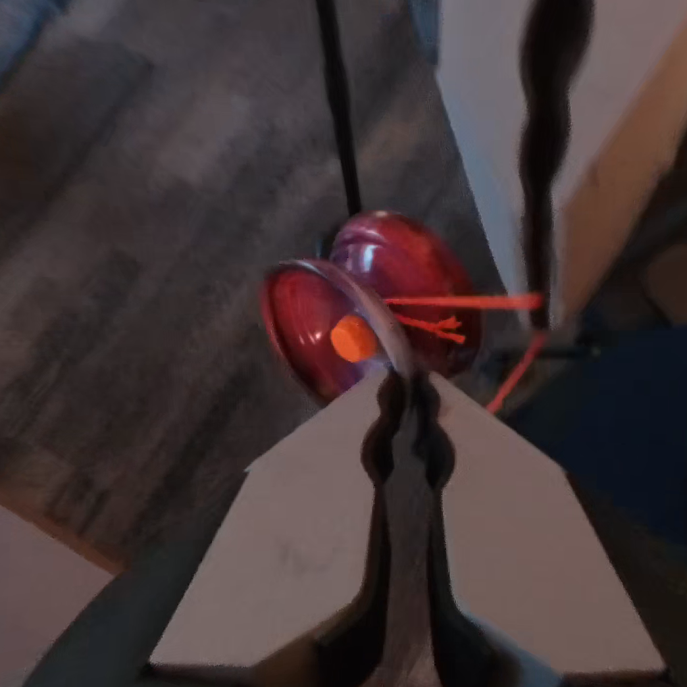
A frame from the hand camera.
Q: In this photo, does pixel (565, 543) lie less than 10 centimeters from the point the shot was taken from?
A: yep
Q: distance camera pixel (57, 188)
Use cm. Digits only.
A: 156.7
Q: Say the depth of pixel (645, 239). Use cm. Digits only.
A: 84.4
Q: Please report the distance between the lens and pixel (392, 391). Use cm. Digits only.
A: 12.1
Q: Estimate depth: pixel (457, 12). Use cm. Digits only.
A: 13.1
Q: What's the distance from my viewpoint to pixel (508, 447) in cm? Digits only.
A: 9.6
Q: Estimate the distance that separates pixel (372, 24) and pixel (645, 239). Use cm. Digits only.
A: 114.3
